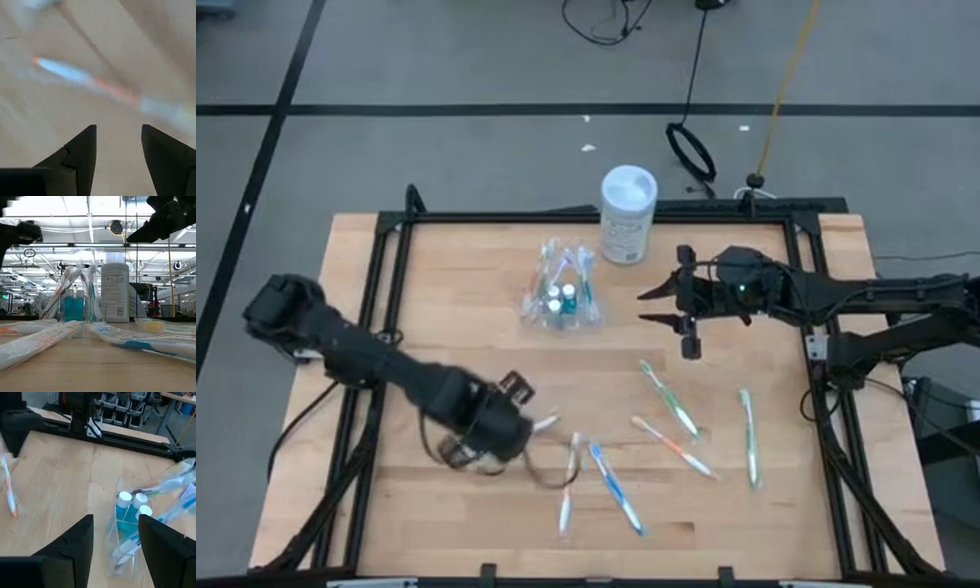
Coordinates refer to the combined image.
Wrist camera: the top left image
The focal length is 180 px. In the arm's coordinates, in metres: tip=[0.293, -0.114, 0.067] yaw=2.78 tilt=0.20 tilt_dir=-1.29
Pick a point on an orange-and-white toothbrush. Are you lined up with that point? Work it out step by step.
Orange-and-white toothbrush: at (106, 89)
Where the gripper would land: (120, 105)
Error right in the picture ~ -0.015 m
Error up in the picture ~ 0.016 m
Picture right, in the arm's axes = (cos(yaw), sin(yaw)) = (cos(2.78), sin(2.78)) = (-0.935, 0.354)
Picture up, in the arm's axes = (-sin(yaw), cos(yaw)) = (-0.354, -0.935)
Move = error right * picture right + error up * picture up = -0.015 * (-0.935, 0.354) + 0.016 * (-0.354, -0.935) = (0.008, -0.020) m
Goal = tip + move = (0.293, -0.114) + (0.008, -0.020) = (0.301, -0.134) m
Distance to move = sqrt(0.008**2 + (-0.020)**2) = 0.022 m
Lined up (within 0.02 m)? 0.022 >= 0.02, so no
